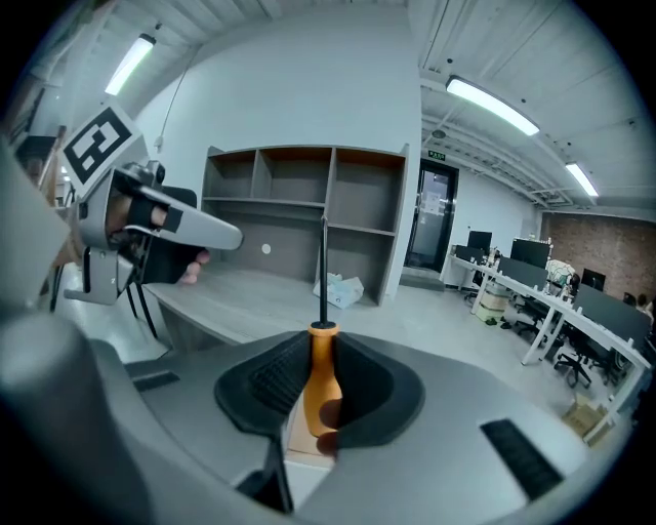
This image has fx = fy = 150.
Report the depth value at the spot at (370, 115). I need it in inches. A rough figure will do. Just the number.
21
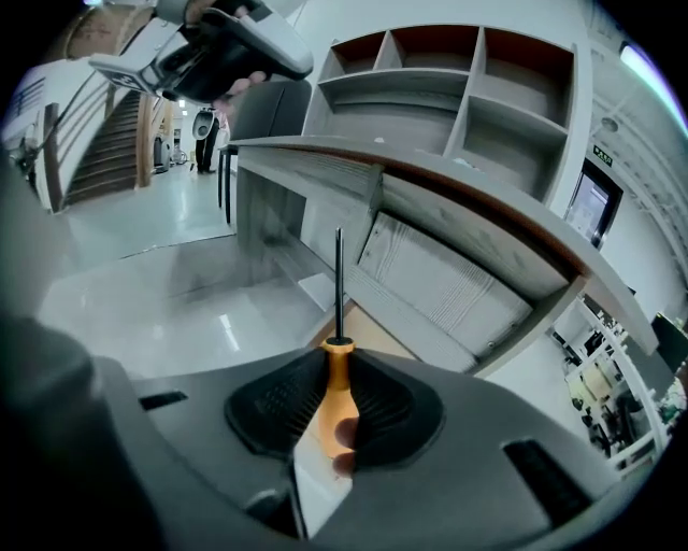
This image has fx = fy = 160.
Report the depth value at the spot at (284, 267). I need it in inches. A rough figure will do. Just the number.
27
